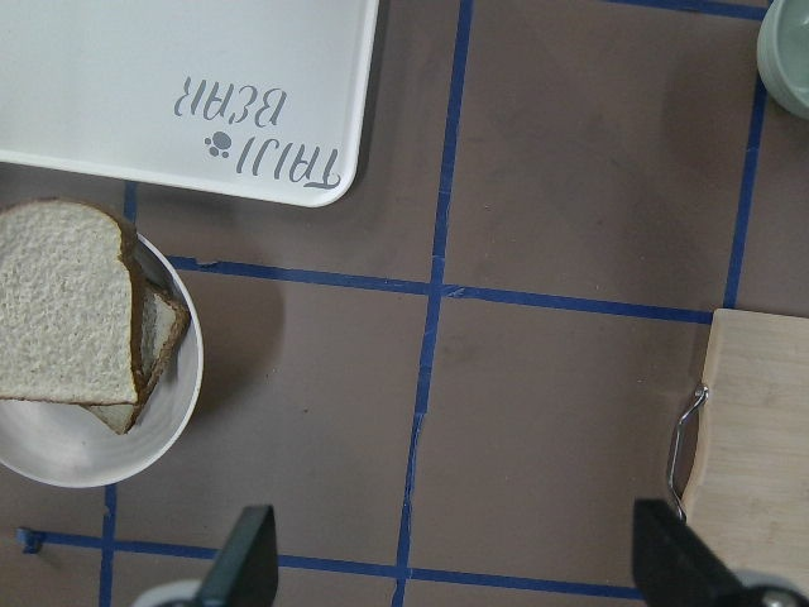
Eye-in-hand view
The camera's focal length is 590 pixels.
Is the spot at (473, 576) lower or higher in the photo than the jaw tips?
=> lower
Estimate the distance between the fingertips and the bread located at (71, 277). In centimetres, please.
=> 32.6 cm
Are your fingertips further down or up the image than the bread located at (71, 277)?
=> down
